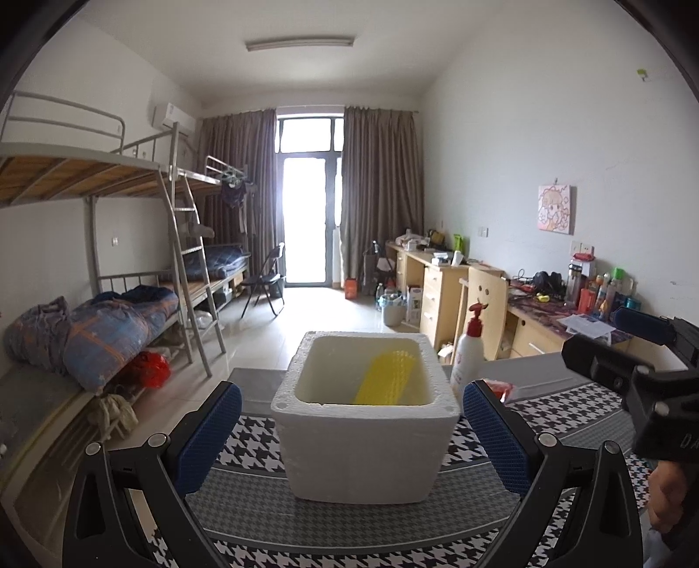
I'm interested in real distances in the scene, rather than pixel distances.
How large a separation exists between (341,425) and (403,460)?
0.257 feet

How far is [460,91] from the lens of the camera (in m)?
2.020

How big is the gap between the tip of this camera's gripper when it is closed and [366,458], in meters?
0.152

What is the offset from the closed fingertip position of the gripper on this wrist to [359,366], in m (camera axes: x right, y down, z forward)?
(0.011, 0.051, 0.238)

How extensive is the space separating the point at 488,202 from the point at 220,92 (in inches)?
151.49

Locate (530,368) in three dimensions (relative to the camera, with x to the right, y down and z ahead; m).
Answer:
(0.446, 0.161, 0.550)

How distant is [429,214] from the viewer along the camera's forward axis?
135.28 inches

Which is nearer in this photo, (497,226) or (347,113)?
(497,226)

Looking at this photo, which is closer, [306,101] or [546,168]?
[546,168]

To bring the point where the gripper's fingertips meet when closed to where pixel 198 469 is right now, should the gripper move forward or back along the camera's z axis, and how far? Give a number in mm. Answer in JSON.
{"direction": "back", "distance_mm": 65}

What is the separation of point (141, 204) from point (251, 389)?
9.773ft

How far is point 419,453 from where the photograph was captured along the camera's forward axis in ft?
0.744

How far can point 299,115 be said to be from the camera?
3.172 meters

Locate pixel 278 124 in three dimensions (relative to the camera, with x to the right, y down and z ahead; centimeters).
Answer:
(-107.5, -266.0, 322.6)

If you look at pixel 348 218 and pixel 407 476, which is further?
pixel 348 218

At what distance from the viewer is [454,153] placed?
248.3 cm

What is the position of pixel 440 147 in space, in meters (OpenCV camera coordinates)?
(1.103, -1.953, 2.801)

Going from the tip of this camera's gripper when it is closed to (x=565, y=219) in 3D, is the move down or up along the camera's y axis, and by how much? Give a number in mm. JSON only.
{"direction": "up", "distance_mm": 530}

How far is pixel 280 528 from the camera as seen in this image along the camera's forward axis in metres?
0.223

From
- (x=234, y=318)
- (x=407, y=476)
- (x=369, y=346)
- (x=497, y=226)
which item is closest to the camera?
(x=407, y=476)

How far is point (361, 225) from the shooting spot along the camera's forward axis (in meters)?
3.662

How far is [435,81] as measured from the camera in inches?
99.15

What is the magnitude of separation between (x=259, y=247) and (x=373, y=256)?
1587 mm

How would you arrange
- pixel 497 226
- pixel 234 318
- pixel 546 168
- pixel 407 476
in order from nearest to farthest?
1. pixel 407 476
2. pixel 546 168
3. pixel 497 226
4. pixel 234 318

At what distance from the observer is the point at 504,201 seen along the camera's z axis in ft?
5.807

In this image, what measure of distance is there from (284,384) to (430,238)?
9.823 ft

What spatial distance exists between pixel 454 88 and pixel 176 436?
345.0 centimetres
